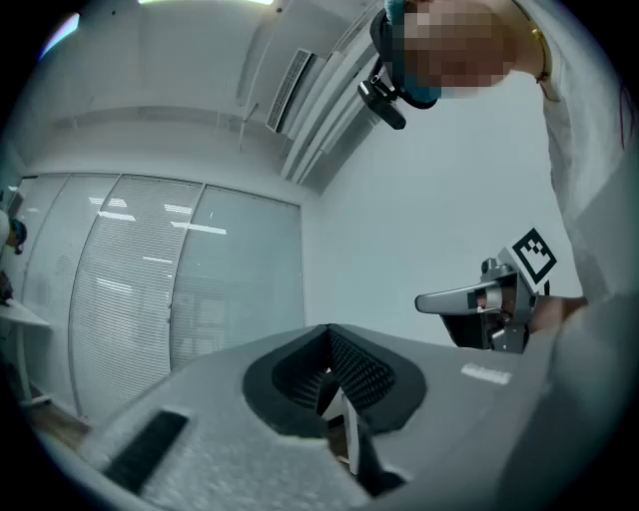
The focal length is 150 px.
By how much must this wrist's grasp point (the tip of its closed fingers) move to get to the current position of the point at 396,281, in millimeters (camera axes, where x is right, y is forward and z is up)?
(444, 735, -119)

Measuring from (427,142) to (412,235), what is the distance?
62.0 centimetres

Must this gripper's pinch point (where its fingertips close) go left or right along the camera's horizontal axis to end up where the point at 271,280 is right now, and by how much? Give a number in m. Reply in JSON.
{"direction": "left", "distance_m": 0.469}

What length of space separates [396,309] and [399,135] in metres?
1.243

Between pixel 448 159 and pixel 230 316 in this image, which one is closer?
pixel 448 159

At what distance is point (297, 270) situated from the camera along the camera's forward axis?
148.1cm

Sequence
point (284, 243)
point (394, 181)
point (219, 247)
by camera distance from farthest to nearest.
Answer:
point (284, 243) → point (219, 247) → point (394, 181)

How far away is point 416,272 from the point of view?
0.744 meters

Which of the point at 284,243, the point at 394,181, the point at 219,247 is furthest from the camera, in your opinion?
the point at 284,243

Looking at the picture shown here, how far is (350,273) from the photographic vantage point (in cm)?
121.3

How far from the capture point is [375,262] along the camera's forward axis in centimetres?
100.6

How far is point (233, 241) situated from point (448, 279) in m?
1.580

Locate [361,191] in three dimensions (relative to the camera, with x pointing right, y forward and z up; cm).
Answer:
(34.5, 121.9, 53.7)

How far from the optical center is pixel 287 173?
1685 millimetres

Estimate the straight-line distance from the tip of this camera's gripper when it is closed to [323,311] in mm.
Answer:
1432

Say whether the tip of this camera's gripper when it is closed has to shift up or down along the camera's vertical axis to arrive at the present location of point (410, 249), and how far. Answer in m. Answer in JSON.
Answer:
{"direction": "up", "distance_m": 0.079}

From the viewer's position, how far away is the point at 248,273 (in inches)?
48.67

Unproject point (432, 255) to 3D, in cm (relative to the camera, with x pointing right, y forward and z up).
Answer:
(57.5, 67.8, -0.8)

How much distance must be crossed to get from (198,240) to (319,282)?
1220mm

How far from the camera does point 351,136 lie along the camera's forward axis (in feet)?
4.745

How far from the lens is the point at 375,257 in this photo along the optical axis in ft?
3.321

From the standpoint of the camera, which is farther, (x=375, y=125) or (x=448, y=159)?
(x=375, y=125)

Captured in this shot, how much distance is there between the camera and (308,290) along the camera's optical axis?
144.2cm

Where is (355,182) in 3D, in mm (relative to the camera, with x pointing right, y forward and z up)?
(316, 1299, 661)

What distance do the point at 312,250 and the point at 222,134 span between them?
200.9 centimetres

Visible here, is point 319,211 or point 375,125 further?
point 319,211

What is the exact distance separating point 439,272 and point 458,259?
0.369 ft
